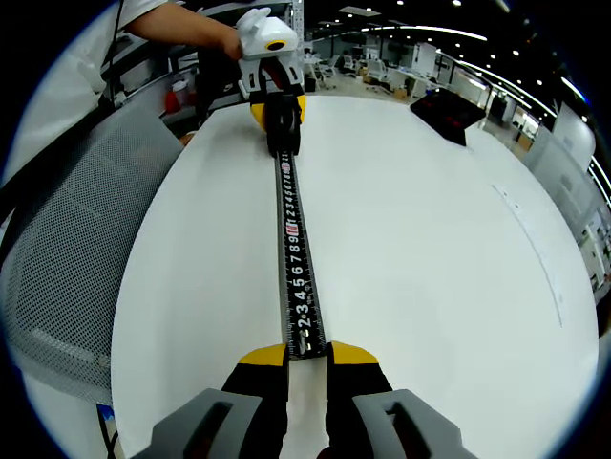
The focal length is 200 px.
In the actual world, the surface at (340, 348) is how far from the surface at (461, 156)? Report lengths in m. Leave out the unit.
0.420
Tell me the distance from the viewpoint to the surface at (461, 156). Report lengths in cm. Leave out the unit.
29.3
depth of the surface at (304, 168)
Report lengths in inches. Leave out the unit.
9.4
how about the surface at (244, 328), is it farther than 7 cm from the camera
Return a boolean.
true
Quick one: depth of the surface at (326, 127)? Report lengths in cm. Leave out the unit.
31.1
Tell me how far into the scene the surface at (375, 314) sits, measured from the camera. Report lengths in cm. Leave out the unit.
14.1
